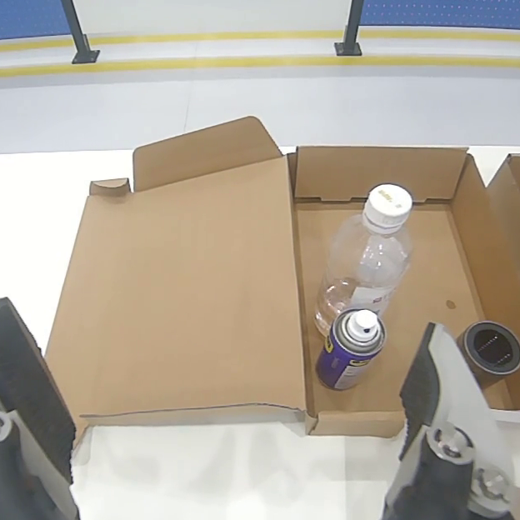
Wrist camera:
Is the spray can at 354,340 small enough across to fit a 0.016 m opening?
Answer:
no
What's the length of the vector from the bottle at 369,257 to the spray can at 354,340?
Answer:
0.065 m
